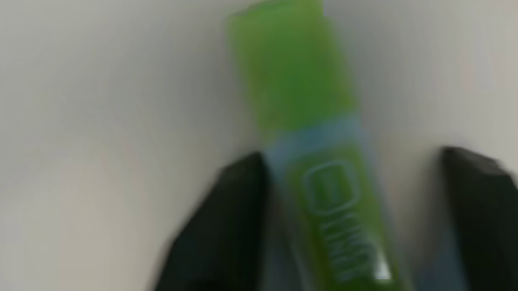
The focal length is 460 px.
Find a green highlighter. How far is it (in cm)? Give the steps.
Location: (293, 68)
Edge pixels: (279, 190), (370, 163)
Size in the image = sqrt((370 - 279)^2 + (190 - 163)^2) = 95 px
Physical size ≈ 2.0 cm
Distance = focal length * physical size / size in the image = 460 * 2.0 / 95 = 9.7 cm
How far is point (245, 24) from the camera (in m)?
0.101
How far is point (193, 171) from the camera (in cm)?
11.6
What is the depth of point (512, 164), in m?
0.113
